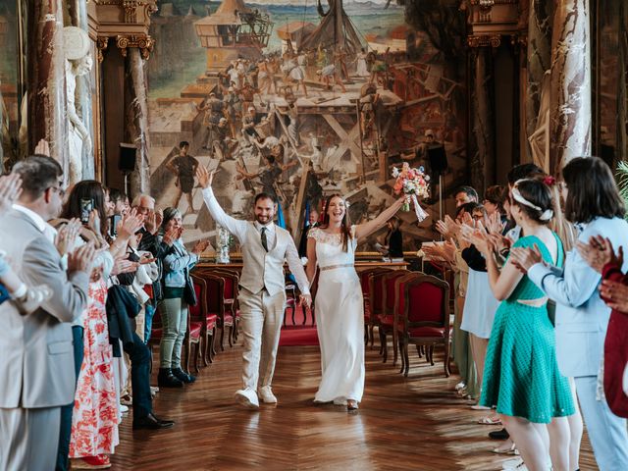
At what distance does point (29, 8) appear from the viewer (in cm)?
958

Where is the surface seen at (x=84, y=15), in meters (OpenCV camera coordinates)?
(-3.30, -3.17, 11.77)

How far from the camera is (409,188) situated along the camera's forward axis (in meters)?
7.62

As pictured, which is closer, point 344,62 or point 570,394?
point 570,394

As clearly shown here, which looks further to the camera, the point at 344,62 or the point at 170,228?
the point at 344,62

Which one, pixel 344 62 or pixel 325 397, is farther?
pixel 344 62

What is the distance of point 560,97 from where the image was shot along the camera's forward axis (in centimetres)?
989

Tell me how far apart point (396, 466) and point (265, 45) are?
14420 mm

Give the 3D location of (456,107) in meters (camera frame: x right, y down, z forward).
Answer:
(3.20, -2.87, 18.31)

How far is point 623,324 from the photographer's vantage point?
3.21 meters

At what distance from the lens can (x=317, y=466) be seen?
5484 millimetres

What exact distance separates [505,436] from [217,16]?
14.3 m

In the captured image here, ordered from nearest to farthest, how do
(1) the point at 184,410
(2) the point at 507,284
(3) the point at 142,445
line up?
(2) the point at 507,284
(3) the point at 142,445
(1) the point at 184,410

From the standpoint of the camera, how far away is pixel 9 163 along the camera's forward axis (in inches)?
393

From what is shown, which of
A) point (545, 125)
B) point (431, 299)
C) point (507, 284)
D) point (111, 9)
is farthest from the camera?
point (111, 9)

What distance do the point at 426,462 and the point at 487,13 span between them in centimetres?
1365

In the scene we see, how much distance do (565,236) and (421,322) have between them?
4556 mm

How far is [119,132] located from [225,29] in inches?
132

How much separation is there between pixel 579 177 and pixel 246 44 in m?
15.6

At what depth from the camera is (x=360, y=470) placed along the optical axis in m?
5.37

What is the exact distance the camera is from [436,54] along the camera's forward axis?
18.4 m

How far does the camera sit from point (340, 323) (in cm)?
768

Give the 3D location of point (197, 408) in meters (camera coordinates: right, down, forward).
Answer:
(-1.06, 1.58, 7.47)
